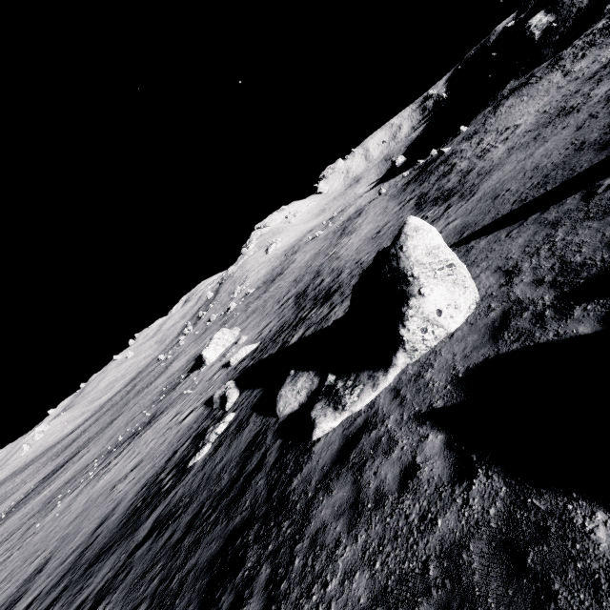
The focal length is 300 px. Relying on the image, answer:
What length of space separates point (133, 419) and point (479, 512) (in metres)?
41.2

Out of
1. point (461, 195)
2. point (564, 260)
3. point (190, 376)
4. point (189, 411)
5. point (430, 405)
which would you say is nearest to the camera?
point (430, 405)

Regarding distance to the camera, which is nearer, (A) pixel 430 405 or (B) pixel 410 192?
(A) pixel 430 405

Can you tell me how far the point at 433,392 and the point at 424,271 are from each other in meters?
3.37

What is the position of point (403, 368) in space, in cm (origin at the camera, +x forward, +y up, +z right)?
(802, -167, 260)

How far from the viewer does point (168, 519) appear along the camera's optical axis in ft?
36.9

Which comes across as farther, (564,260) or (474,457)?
(564,260)

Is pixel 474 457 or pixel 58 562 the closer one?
pixel 474 457

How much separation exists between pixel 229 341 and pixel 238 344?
4679 millimetres

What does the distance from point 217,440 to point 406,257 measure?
1174 cm

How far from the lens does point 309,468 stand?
7.47 m

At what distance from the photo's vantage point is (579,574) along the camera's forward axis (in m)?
2.82

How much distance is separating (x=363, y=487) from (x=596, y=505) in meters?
3.46

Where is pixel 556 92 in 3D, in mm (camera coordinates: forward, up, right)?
(30797, 21413, 25359)

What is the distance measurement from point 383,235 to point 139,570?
95.0 feet

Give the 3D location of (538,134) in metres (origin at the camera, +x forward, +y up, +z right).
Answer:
(21.02, 11.72, 16.12)

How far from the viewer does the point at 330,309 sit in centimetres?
1994

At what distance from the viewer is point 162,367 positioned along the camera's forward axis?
66688mm

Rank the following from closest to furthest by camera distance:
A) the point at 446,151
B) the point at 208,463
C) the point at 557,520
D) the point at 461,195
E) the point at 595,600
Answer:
the point at 595,600, the point at 557,520, the point at 208,463, the point at 461,195, the point at 446,151

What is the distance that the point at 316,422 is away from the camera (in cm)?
844

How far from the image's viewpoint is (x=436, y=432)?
5.55 m

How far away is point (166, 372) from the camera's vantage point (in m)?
55.8

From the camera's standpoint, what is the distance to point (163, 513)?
12.0m
